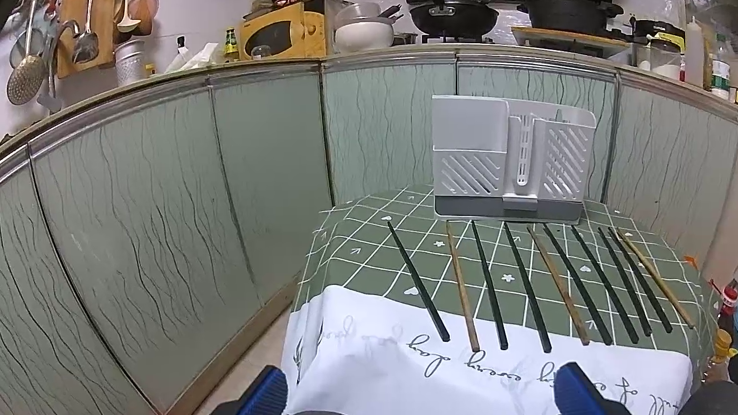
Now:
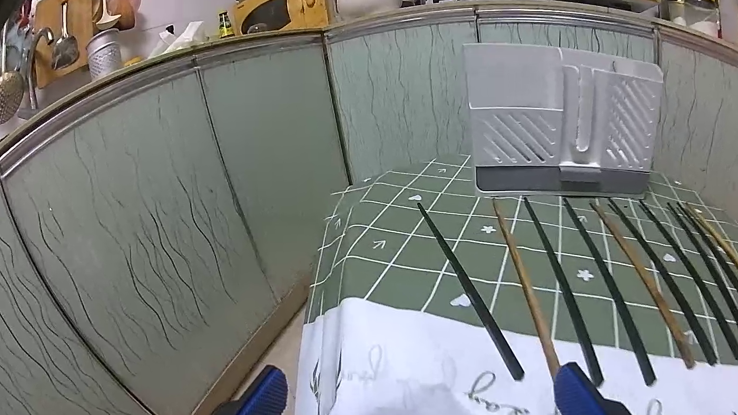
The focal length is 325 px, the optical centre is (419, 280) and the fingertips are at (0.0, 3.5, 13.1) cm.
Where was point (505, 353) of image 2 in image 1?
[438, 324]
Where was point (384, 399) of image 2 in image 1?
[352, 349]
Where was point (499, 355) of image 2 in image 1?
[434, 325]
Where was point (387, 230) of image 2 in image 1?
[362, 241]
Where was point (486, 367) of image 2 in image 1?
[424, 332]
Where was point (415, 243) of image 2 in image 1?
[382, 251]
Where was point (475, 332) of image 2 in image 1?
[419, 311]
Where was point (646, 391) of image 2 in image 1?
[543, 355]
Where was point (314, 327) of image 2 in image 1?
[300, 313]
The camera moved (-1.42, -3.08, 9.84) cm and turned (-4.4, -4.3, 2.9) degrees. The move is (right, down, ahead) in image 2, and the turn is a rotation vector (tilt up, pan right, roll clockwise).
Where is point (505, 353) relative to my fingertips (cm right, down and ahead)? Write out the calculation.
Same point in image 1: (438, 324)
Lens distortion: small
Without the rotation = (438, 324) rotated by (4.4, 4.3, -2.9) degrees = (464, 297)
Parallax in y = 297 - 353 = -56 px
Pixels from centre = 297 - 280 = 17 px
Depth = (focal length * move down - pixels from centre * move ahead) / parallax = (325 * (-3.08) - 17 * 9.84) / (-56) = (-1001 - 167.28) / (-56) = -1168.28 / (-56) = 20.9 cm
Right of the camera ≈ 5.7 cm
Down from the camera ≈ 4.9 cm
From the fingertips = (right, down, depth) - fingertips = (5.7, 4.9, 20.9) - (0.0, 3.5, 13.1) = (5.7, 1.4, 7.8) cm
Between the fingers? no
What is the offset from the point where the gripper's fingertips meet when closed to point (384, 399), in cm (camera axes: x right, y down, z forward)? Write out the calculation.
Same point in image 1: (352, 349)
Lens distortion: small
Without the rotation = (352, 349) rotated by (4.4, 4.3, -2.9) degrees = (381, 325)
Parallax in y = 325 - 399 = -74 px
Pixels from centre = 325 - 280 = 45 px
Depth = (focal length * move down - pixels from centre * move ahead) / parallax = (325 * (-3.08) - 45 * 9.84) / (-74) = (-1001 - 442.8) / (-74) = -1443.8 / (-74) = 19.5 cm
Right of the camera ≈ -2.2 cm
Down from the camera ≈ 7.5 cm
From the fingertips = (right, down, depth) - fingertips = (-2.2, 7.5, 19.5) - (0.0, 3.5, 13.1) = (-2.2, 4.0, 6.4) cm
Between the fingers? no
